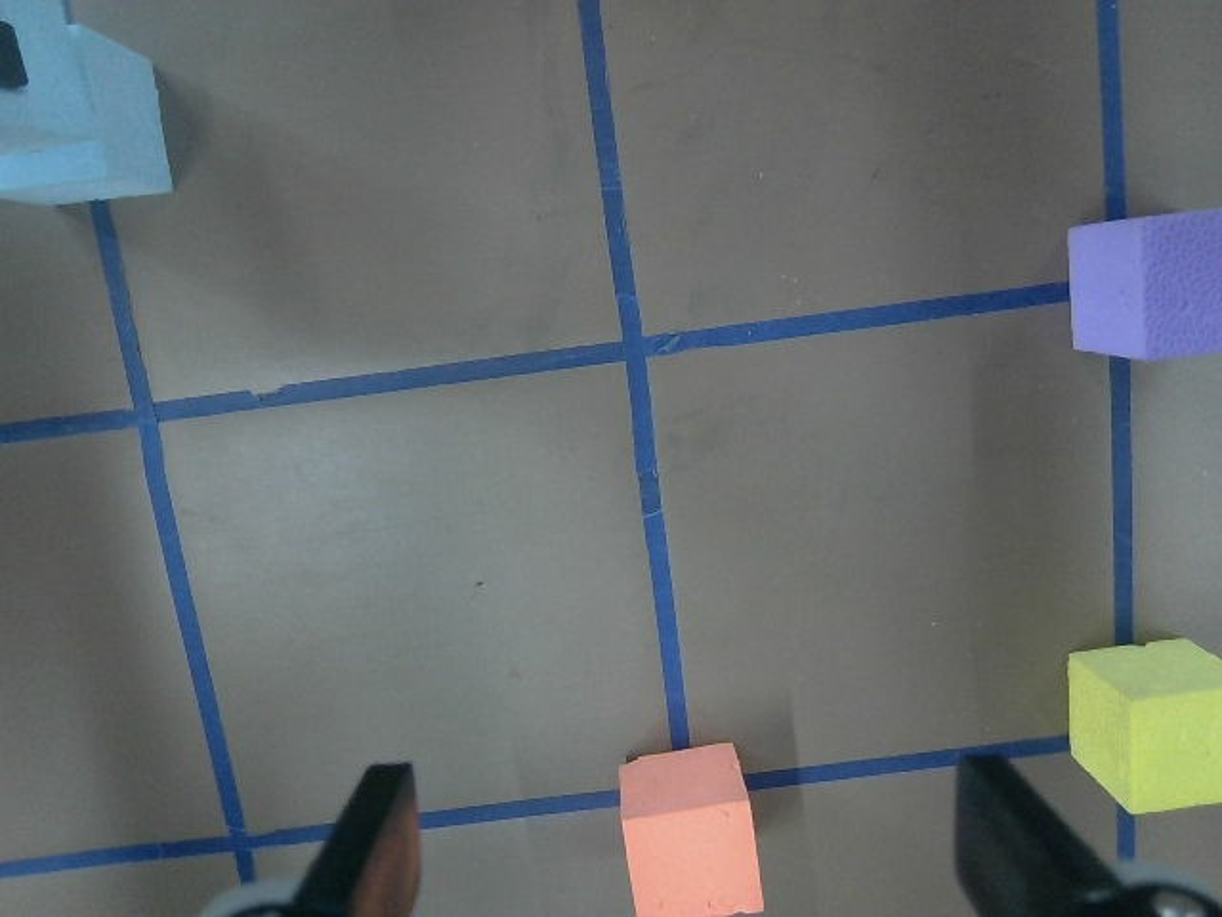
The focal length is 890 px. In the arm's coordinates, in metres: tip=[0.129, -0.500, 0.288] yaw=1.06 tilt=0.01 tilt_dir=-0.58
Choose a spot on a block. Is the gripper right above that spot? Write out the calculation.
Block: pixel (684, 803)
Where the gripper would land: (640, 503)
Error right in the image ≈ 0.018 m
Error up in the image ≈ -0.138 m
Image right, in the arm's axes = (cos(yaw), sin(yaw)) = (cos(1.06), sin(1.06)) = (0.489, 0.872)
Image up, in the arm's axes = (-sin(yaw), cos(yaw)) = (-0.872, 0.489)
Move = error right × image right + error up × image up = 0.018 × (0.489, 0.872) + (-0.138) × (-0.872, 0.489) = (0.129, -0.052) m
Goal = tip + move = (0.129, -0.500) + (0.129, -0.052) = (0.258, -0.552) m
Length of the move = √(0.129² + (-0.052)²) = 0.139 m
Lined up (within 0.02 m)? 0.139 ≥ 0.02, so no
